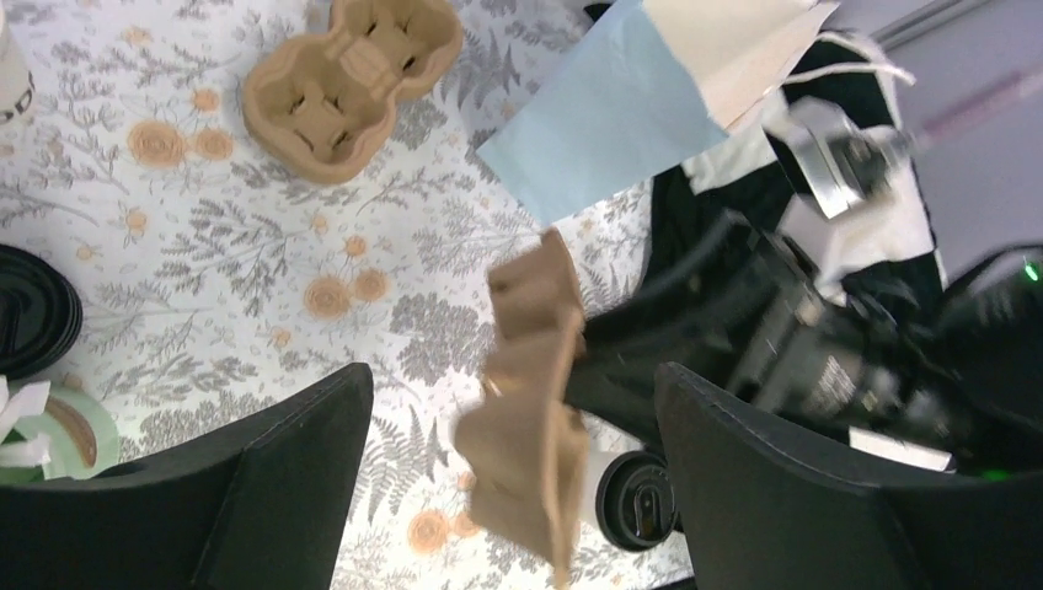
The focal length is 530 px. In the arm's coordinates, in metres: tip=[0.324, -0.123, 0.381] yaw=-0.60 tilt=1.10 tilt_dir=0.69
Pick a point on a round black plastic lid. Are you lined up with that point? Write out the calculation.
Round black plastic lid: pixel (41, 307)
Spot straight below the gripper: (322, 377)
Gap right in the image: about -0.188 m
Gap up in the image: about 0.045 m
Image right, in the arm's axes = (cos(yaw), sin(yaw)) = (cos(-0.60), sin(-0.60)) = (0.825, -0.565)
Image up, in the arm's axes = (-sin(yaw), cos(yaw)) = (0.565, 0.825)
Move = gap right * image right + gap up * image up = -0.188 * (0.825, -0.565) + 0.045 * (0.565, 0.825) = (-0.130, 0.143) m
New position = tip + move = (0.324, -0.123) + (-0.130, 0.143) = (0.194, 0.020) m
Length of the move = sqrt((-0.130)^2 + 0.143^2) = 0.193 m
Lined up (within 0.02 m)? 0.193 >= 0.02, so no
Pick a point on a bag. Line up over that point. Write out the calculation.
Bag: pixel (661, 85)
Spot straight below the gripper: (322, 377)
Gap right in the image: about 0.174 m
Gap up in the image: about 0.198 m
Image right, in the arm's axes = (cos(yaw), sin(yaw)) = (cos(-0.60), sin(-0.60)) = (0.825, -0.565)
Image up, in the arm's axes = (-sin(yaw), cos(yaw)) = (0.565, 0.825)
Move = gap right * image right + gap up * image up = 0.174 * (0.825, -0.565) + 0.198 * (0.565, 0.825) = (0.255, 0.065) m
New position = tip + move = (0.324, -0.123) + (0.255, 0.065) = (0.579, -0.058) m
Length of the move = sqrt(0.255^2 + 0.065^2) = 0.263 m
Lined up to begin with (within 0.02 m)? 0.263 >= 0.02, so no
